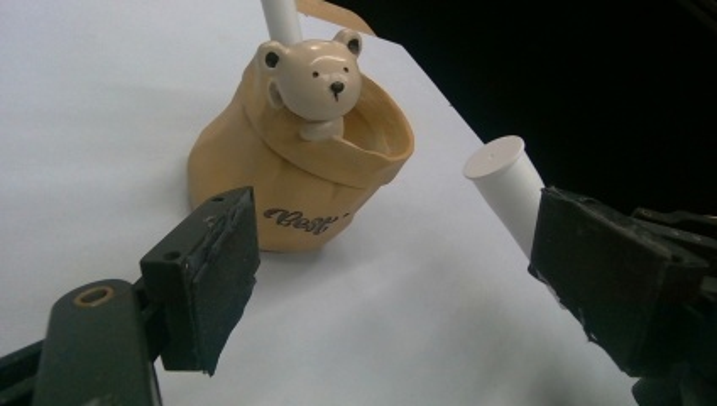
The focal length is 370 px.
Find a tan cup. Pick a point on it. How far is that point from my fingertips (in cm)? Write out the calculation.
Where the fingertips would meet: pixel (389, 227), depth ≈ 11.4 cm
Tan cup: pixel (315, 180), depth ≈ 14.4 cm
Forward = object depth − fingertip depth = 14.4 − 11.4 = 3.0 cm
Right of the fingertips ≈ -2.6 cm
Down from the fingertips ≈ -1.6 cm
Total distance = √(forward² + right² + down²) = √(3.0² + (-2.6)² + (-1.6)²) = 4.3 cm
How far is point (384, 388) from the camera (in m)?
0.17
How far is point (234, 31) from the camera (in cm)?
29.4
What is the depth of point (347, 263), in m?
0.21
